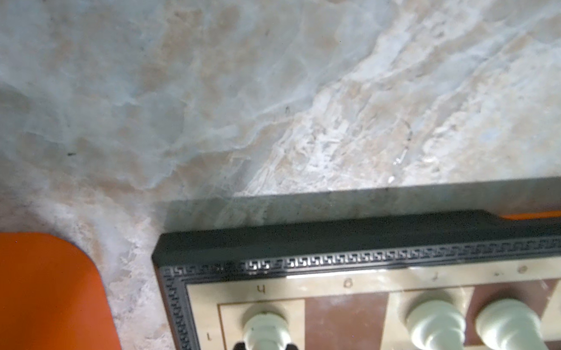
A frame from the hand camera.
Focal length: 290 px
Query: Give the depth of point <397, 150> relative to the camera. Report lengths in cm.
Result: Estimated at 10.2 cm.
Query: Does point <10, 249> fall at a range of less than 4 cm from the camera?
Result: No.
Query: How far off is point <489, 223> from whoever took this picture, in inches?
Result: Looks like 4.1 in.
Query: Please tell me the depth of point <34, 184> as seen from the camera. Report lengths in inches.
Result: It's 3.8 in away.
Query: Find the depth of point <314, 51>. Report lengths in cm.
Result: 8.8 cm.
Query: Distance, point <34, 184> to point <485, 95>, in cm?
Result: Roughly 15.4 cm in a straight line.
